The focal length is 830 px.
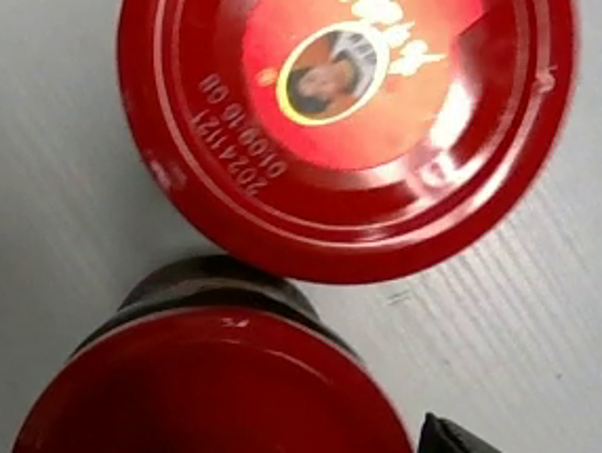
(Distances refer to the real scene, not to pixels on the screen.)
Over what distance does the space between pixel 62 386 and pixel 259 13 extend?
61 mm

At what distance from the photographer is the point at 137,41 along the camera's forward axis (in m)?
0.116

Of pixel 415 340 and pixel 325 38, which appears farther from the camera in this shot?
pixel 415 340

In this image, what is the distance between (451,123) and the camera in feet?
0.398

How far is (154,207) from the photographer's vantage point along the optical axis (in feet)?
0.822

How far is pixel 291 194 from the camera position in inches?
4.73

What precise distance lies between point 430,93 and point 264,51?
24 mm

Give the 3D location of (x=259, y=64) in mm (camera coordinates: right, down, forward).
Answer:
(-6, -22, 118)

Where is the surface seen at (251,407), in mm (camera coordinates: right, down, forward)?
(-7, 27, 122)

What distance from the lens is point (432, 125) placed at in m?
0.121

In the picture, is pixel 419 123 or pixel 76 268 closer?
pixel 419 123

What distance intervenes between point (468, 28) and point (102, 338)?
0.069 meters

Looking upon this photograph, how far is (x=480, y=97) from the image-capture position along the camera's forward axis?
0.122 metres

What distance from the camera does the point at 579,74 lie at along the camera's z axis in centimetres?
26.2

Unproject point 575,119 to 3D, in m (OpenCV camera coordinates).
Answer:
(0.082, -0.031, 0.263)

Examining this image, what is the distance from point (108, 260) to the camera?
250 millimetres

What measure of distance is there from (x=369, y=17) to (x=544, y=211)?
0.159m

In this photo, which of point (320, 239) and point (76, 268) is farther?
point (76, 268)

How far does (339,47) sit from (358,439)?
57 mm

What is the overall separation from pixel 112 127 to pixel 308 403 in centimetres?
14.9

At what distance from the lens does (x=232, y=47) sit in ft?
0.388
